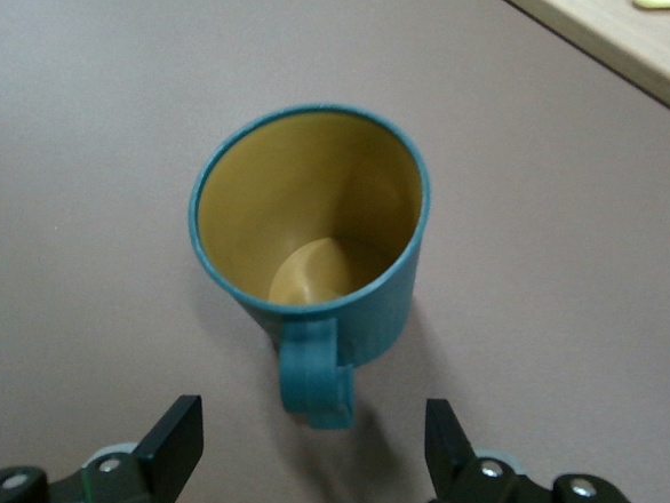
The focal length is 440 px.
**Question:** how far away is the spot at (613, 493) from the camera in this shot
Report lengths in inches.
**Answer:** approx. 3.8 in

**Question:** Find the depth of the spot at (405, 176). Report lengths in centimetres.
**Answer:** approx. 16.9 cm

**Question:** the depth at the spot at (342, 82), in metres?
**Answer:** approx. 0.308 m

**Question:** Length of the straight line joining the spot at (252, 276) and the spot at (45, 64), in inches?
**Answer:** approx. 11.3 in

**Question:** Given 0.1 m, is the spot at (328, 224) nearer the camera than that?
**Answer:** no

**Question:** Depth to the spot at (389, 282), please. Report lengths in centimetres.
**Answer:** approx. 13.2 cm

